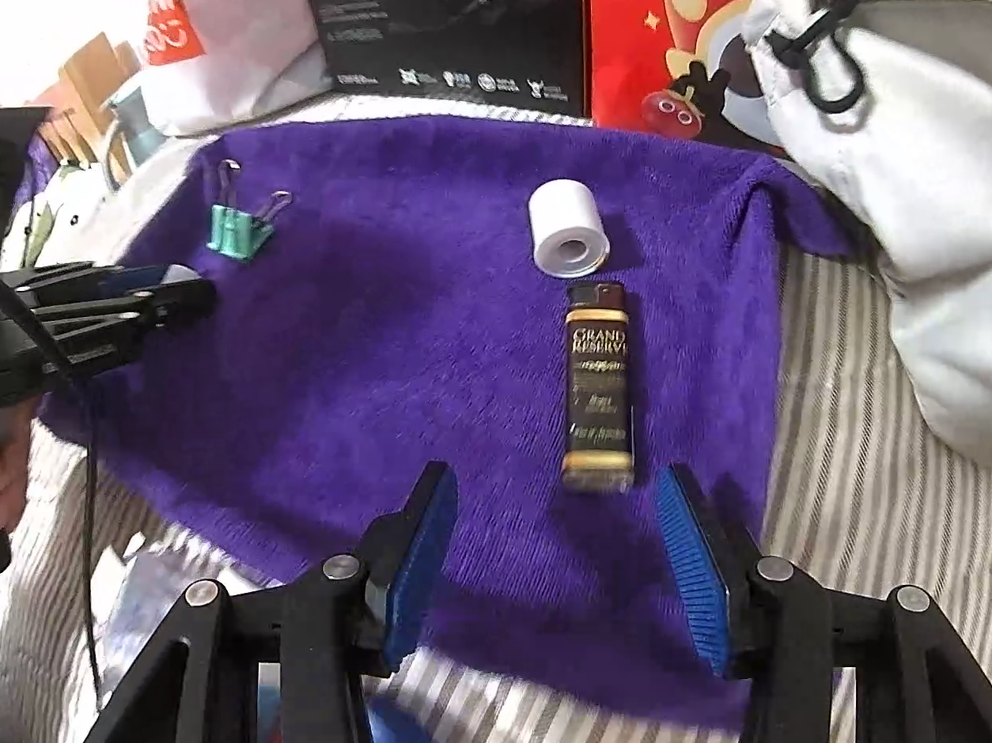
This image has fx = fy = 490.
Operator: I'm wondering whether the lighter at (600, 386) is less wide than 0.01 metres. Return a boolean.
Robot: false
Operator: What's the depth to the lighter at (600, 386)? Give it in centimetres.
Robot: 16.3 centimetres.
